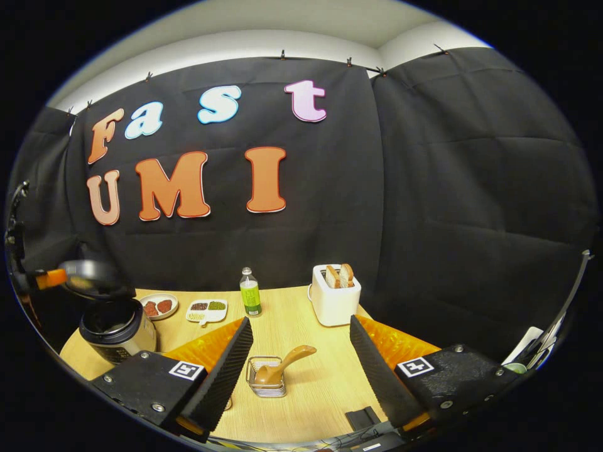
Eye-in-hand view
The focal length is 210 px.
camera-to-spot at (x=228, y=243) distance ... 81.5 cm.
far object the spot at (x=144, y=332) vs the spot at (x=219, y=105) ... The spot at (x=219, y=105).
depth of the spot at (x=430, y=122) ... 61.5 cm.
